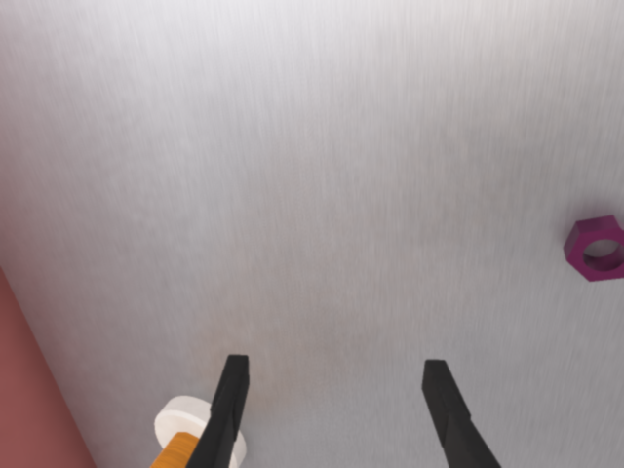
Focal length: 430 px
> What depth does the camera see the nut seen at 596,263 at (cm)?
20cm.
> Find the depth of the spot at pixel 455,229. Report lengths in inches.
9in.
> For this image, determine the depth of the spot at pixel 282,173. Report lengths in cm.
25cm.
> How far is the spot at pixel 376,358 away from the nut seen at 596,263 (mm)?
143mm.
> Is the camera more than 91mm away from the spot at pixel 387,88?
Yes.
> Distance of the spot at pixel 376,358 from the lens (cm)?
29cm.
